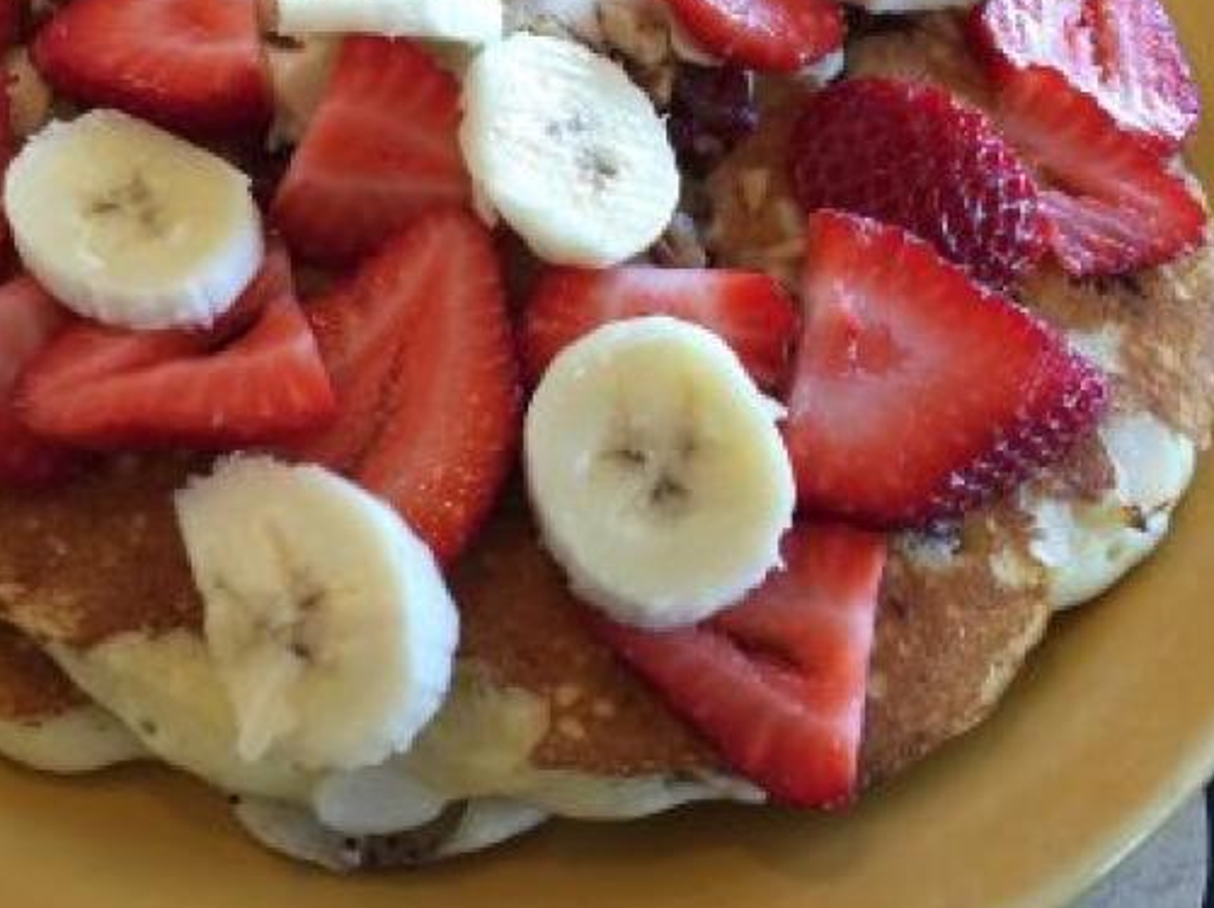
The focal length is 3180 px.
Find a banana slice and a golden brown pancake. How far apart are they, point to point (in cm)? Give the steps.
Banana slice: at (316, 613), depth: about 40.7 cm
Golden brown pancake: at (507, 582), depth: about 42.3 cm
Difference in the image plane: about 2.6 cm
Depth difference = 42.3 - 40.7 = 1.6 cm
Straight-line distance = sqrt(difference in the image plane^2 + depth difference^2) = sqrt(2.6^2 + 1.6^2) = 3.1 cm
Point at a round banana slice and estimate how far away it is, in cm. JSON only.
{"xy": [657, 470], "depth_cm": 41.2}
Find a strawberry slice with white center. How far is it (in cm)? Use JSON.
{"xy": [422, 378], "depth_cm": 42.4}
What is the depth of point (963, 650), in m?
0.425
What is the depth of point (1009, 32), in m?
0.466
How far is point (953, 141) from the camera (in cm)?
44.5
